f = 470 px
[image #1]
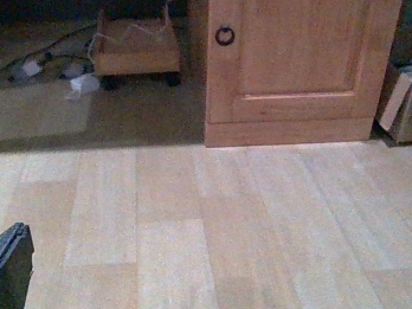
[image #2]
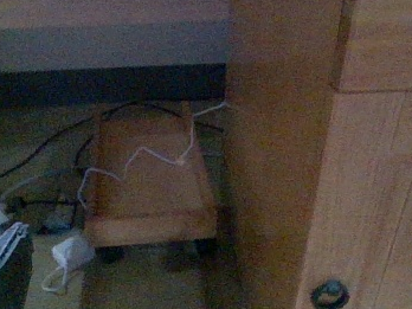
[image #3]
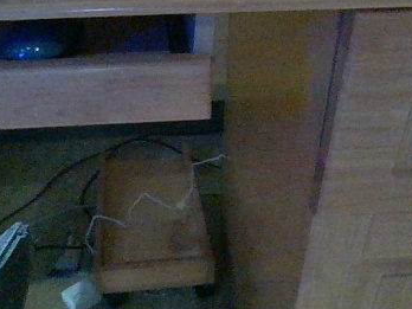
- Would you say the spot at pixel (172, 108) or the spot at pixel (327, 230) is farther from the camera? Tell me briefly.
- My answer is the spot at pixel (327, 230).
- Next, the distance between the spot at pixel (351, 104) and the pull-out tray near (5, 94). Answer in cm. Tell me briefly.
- It's about 26.8 centimetres.
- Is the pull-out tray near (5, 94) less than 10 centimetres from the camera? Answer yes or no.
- no
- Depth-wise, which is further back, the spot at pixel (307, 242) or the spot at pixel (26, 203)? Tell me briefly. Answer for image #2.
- That's the spot at pixel (26, 203).
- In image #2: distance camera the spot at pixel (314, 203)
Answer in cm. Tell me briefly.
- About 44.1 centimetres.
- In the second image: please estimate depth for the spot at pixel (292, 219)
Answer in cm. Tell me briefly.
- Approximately 51.1 centimetres.
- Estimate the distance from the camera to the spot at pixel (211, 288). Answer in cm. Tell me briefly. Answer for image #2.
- The depth is 86.9 centimetres.
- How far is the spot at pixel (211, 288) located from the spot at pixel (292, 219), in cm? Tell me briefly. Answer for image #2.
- 40.7 centimetres or so.
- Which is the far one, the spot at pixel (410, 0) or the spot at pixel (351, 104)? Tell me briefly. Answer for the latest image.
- The spot at pixel (351, 104), by depth.
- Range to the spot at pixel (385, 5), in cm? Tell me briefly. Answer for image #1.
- I'd say 99.8 centimetres.
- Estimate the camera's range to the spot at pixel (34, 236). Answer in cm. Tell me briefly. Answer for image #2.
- Maybe 98.7 centimetres.
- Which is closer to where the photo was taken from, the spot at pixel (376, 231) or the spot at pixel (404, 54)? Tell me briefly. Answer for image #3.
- The spot at pixel (404, 54).
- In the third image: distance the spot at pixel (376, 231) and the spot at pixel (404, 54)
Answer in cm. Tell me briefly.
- approx 18.7 centimetres
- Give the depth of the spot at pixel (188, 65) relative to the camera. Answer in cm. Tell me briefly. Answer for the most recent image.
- The camera is 34.7 centimetres from the spot at pixel (188, 65).
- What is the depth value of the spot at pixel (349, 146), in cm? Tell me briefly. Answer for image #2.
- The spot at pixel (349, 146) sits about 40.7 centimetres away.
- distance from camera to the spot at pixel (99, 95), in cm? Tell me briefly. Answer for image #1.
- Looks like 133.9 centimetres.
